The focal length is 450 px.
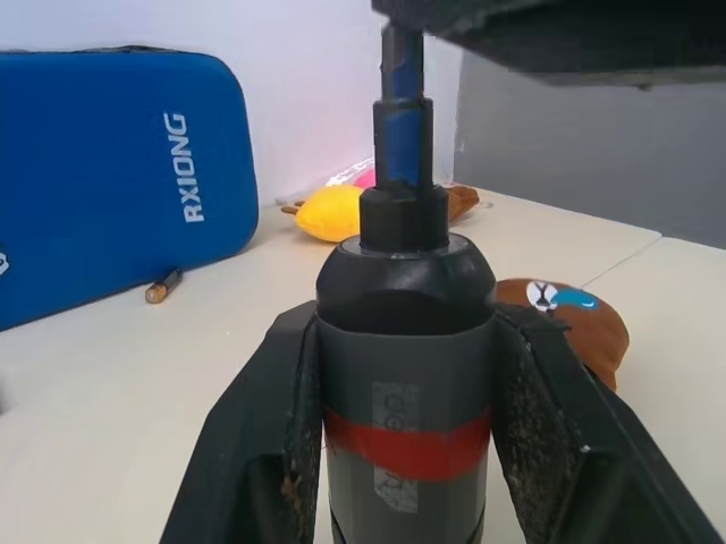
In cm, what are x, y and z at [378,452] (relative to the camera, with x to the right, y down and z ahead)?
(0.3, 3.2, 8.0)

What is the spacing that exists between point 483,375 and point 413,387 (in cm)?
1.4

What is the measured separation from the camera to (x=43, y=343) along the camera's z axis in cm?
32.6

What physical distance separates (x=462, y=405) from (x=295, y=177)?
22.68 inches

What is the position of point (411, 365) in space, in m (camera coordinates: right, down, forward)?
(0.008, 0.015, 0.074)

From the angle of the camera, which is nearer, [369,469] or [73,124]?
[369,469]

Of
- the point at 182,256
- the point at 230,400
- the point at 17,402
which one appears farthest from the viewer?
the point at 182,256

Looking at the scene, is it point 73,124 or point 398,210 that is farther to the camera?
point 73,124

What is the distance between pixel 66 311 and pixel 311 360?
376 millimetres

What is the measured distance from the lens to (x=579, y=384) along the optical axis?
64 millimetres

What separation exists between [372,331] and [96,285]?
0.374 m

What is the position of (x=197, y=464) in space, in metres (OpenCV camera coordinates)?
(-0.023, 0.026, 0.061)

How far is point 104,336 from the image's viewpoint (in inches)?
13.15

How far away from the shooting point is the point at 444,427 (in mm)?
78

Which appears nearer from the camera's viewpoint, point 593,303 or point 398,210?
point 398,210

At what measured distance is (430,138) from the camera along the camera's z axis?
77mm

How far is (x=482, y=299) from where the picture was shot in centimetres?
7.6

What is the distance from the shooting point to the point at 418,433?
0.077m

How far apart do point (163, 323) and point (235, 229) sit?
130 mm

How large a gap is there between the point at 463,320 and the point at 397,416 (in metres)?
0.020

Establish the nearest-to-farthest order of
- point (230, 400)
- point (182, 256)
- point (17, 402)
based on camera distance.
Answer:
1. point (230, 400)
2. point (17, 402)
3. point (182, 256)

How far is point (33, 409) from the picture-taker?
264mm

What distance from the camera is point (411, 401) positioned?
7.6 cm
